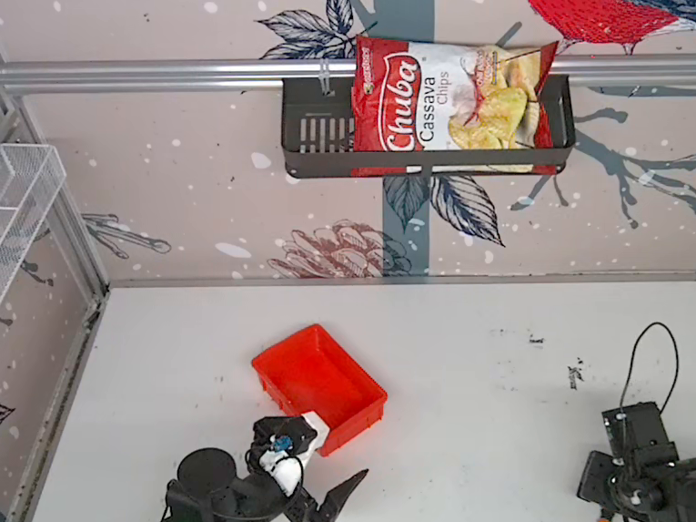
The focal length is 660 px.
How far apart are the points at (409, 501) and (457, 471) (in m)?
0.087
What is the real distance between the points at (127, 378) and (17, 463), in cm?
20.5
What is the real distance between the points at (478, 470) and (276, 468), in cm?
37.9
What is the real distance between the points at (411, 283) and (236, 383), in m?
0.400
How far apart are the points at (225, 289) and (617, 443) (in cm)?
77.8
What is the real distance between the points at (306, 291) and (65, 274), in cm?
43.1
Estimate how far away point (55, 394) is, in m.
1.138
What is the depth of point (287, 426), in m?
0.688
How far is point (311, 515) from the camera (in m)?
0.754
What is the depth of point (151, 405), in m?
1.065
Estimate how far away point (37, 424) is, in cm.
110.3
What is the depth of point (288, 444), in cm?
68.1
